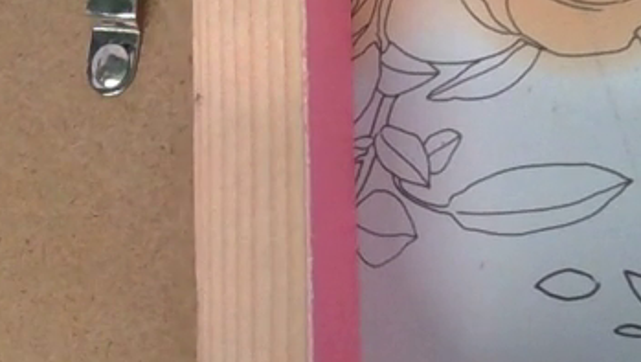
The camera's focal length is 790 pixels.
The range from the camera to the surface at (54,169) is 0.111 m.
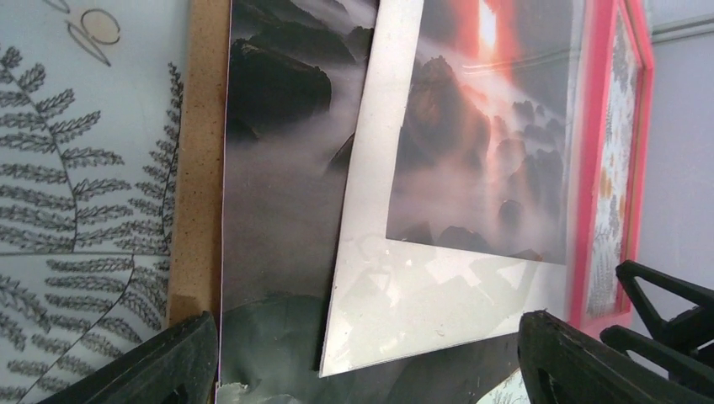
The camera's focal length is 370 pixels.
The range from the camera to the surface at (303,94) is 0.118 m.
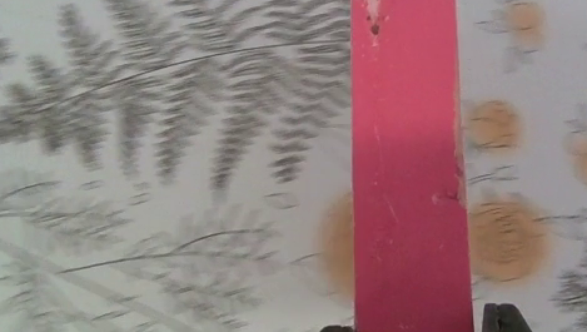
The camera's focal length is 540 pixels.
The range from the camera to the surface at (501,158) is 0.176 m.
